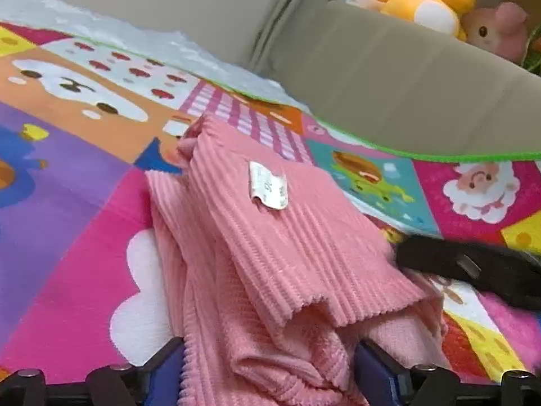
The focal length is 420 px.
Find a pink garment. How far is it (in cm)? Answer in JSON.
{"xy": [274, 297], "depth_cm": 12.6}
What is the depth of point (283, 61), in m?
1.21
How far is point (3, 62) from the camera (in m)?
0.31
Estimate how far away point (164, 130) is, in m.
0.38
